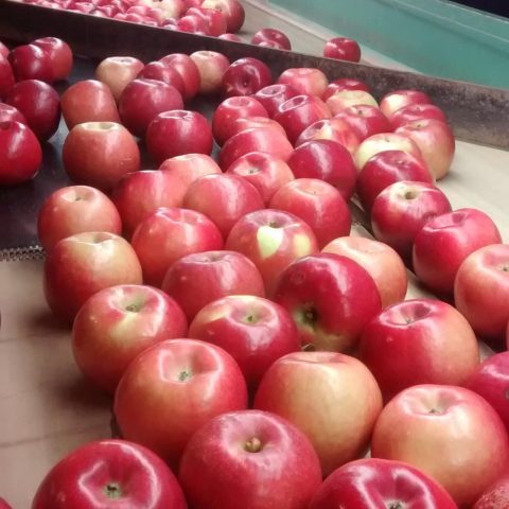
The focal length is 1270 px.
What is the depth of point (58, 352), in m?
0.84
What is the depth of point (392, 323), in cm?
78.4
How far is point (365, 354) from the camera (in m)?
0.79
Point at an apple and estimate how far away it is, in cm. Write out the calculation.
Position in the image: (176, 395)
Edge pixels: (120, 429), (233, 360)
Size in pixels = sqrt((233 - 120)^2 + (429 - 360)^2) = 132 px
Physical size: about 7.5 cm
Distance = focal length * physical size / size in pixels = 1270 * 7.5 / 132 = 72.2 cm
